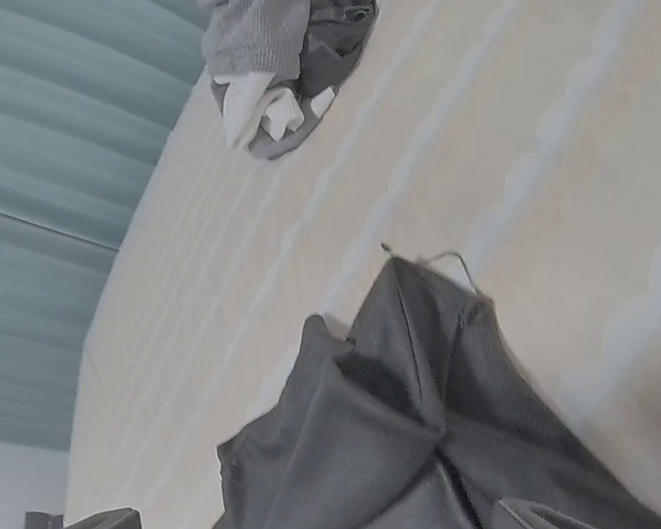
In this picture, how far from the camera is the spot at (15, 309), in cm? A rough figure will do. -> About 151 centimetres.
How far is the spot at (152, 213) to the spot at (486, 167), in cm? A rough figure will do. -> 95 centimetres
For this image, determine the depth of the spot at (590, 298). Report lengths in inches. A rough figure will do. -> Close to 5 inches.
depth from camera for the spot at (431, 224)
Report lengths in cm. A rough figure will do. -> 20 centimetres.
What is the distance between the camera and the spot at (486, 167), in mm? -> The depth is 187 millimetres.
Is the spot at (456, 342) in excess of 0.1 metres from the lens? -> Yes
